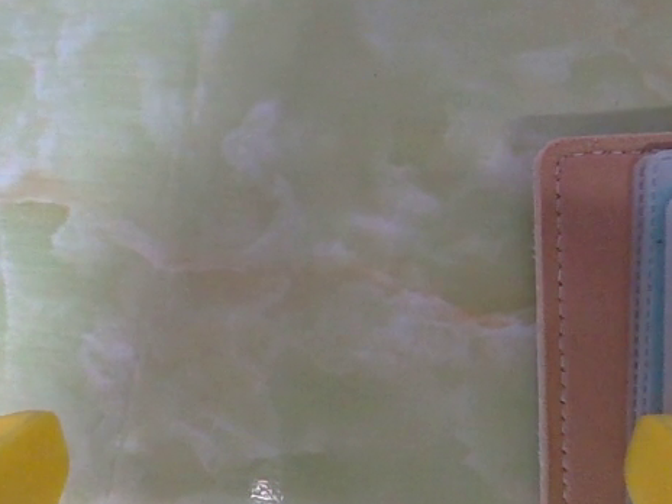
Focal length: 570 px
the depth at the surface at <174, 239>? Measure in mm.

112

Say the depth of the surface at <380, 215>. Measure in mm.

106

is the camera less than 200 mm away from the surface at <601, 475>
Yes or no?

Yes.

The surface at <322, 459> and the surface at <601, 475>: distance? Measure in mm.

50

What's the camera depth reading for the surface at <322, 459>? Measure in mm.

110

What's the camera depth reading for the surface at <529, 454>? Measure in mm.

104

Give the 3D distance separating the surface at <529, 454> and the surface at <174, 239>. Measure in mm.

78

